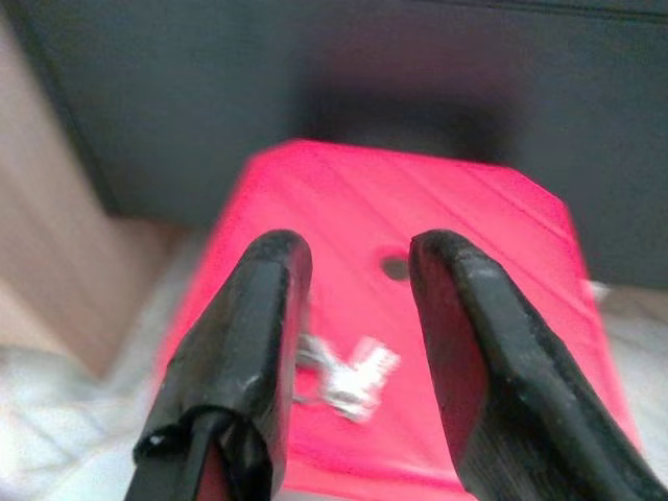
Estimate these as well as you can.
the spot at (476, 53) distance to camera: 0.365 metres
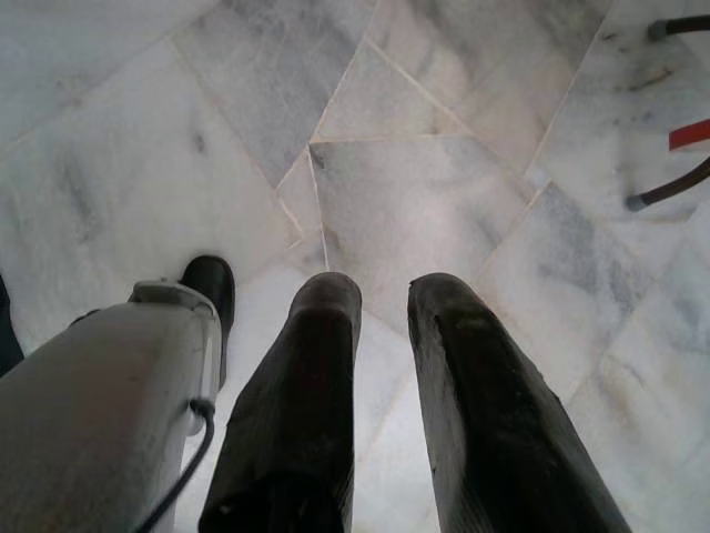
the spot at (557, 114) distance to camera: 0.708 metres
